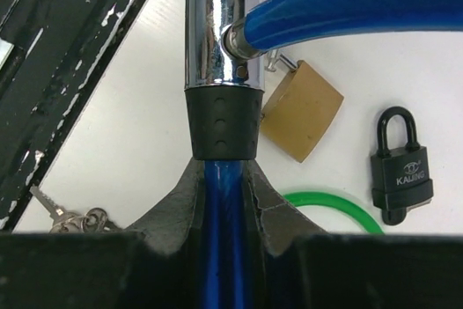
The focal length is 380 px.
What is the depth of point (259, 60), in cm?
11.2
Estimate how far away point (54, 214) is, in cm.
25.9
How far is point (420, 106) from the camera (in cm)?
36.2
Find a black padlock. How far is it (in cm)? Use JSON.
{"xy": [401, 181], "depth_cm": 33.2}
